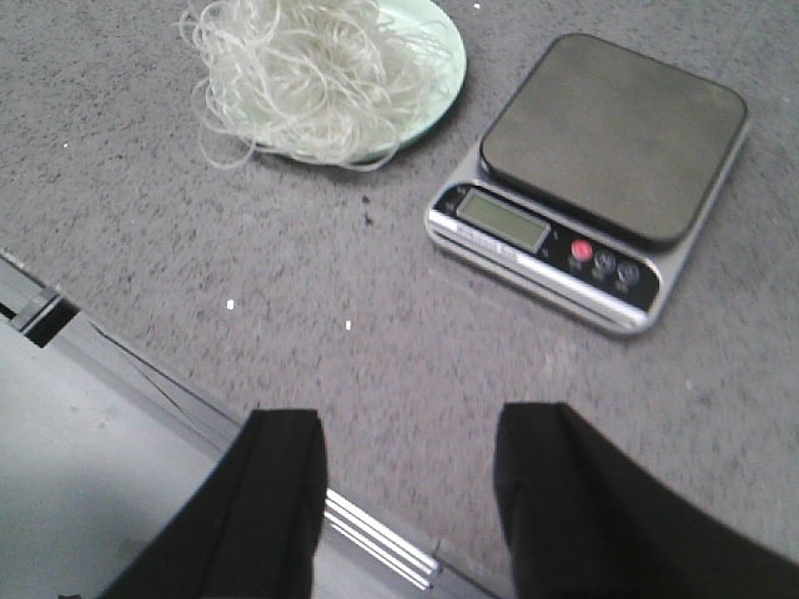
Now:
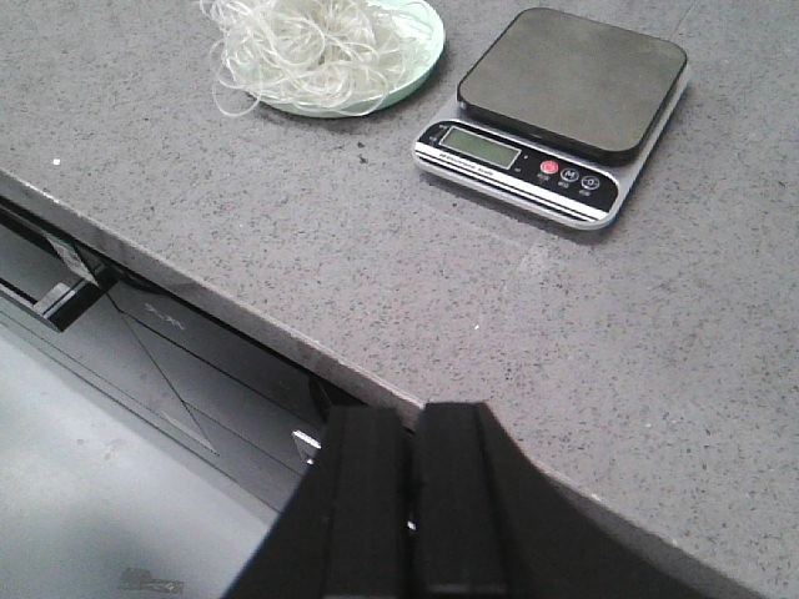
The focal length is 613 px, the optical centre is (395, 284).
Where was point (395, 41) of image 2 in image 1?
[408, 77]
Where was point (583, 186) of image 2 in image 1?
[620, 277]
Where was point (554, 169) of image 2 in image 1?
[587, 253]
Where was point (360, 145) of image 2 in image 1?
[365, 200]
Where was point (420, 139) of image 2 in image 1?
[435, 205]
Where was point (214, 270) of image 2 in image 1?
[200, 362]
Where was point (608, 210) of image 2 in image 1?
[647, 309]
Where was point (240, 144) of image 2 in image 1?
[228, 194]
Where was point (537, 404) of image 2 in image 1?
hidden
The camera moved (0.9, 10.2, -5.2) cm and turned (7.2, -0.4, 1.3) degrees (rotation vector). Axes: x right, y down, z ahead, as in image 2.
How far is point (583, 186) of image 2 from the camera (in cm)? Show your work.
In image 1: (620, 277)
Lens distortion: small
Corrected for the turn = (620, 277) rotated by (-7.2, 0.4, -1.3) degrees = (627, 349)
Disparity in y = 349 - 186 = 163 px
Pixels from centre = 349 - 284 = 65 px
Depth = (focal length * move down - pixels from centre * move ahead) / disparity = (613 * 10.2 - 65 * (-5.2)) / 163 = (6252.6 - (-338)) / 163 = 6590.6 / 163 = 40.4 cm
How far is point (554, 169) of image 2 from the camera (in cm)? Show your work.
In image 1: (587, 253)
Lens distortion: small
Corrected for the turn = (587, 253) rotated by (-7.2, 0.4, -1.3) degrees = (592, 326)
Disparity in y = 326 - 169 = 157 px
Pixels from centre = 326 - 284 = 42 px
Depth = (focal length * move down - pixels from centre * move ahead) / disparity = (613 * 10.2 - 42 * (-5.2)) / 157 = (6252.6 - (-218.4)) / 157 = 6471 / 157 = 41.2 cm
